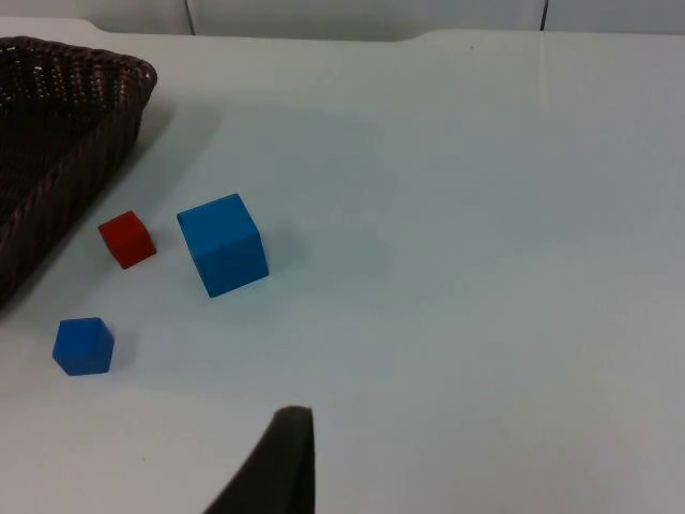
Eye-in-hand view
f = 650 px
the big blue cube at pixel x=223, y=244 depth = 46 centimetres
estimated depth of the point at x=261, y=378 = 45 centimetres
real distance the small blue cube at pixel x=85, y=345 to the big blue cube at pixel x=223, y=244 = 11 centimetres
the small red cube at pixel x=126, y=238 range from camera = 50 centimetres
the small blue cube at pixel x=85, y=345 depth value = 44 centimetres
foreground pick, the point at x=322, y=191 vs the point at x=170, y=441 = the point at x=170, y=441
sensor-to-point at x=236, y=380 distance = 45 centimetres
